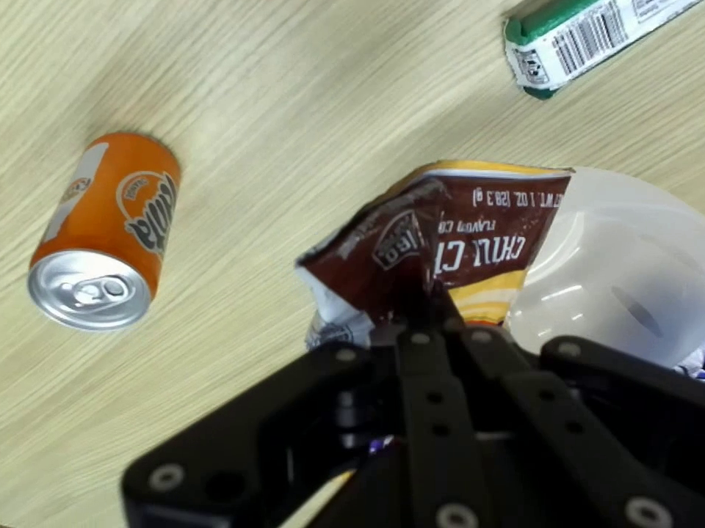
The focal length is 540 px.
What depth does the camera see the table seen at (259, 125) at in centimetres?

~30.6 cm.

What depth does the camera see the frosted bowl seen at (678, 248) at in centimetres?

~32.8 cm.

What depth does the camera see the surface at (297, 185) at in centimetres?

~33.8 cm.

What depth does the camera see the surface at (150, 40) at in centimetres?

~26.7 cm.

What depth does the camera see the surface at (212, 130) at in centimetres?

~30.5 cm.

